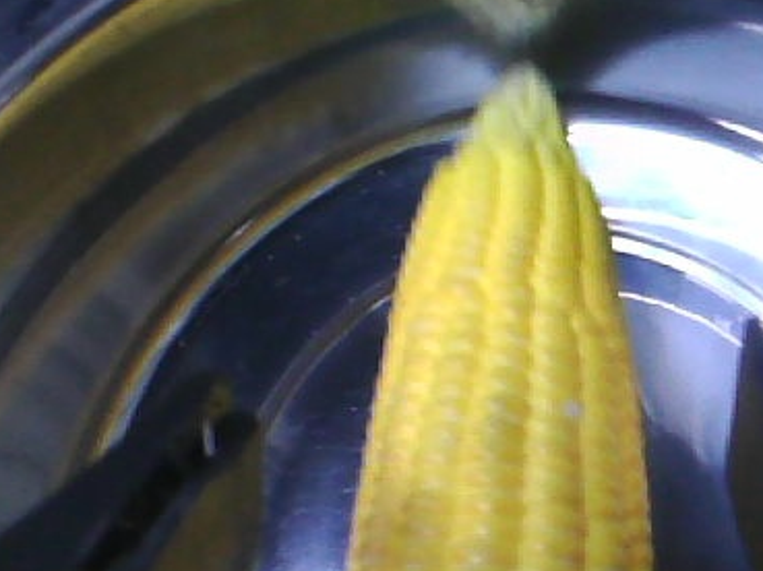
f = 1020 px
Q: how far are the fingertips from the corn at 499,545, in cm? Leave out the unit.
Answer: 1.9
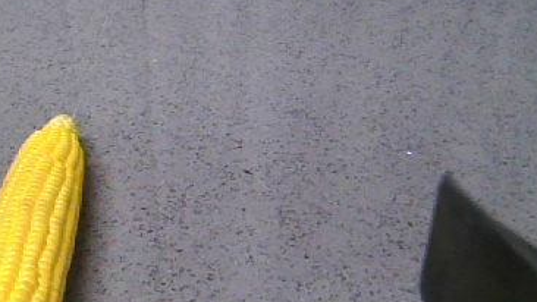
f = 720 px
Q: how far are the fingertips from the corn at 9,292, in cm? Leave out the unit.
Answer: 23.4
